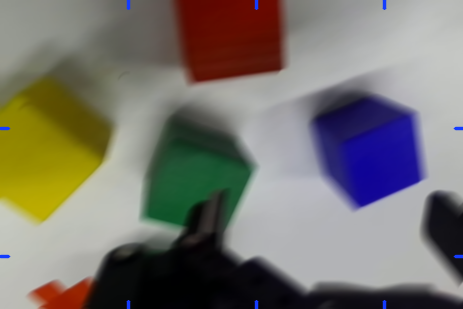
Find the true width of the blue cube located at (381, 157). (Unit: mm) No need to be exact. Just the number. 67
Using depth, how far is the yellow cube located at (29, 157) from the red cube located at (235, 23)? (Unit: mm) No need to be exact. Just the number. 119
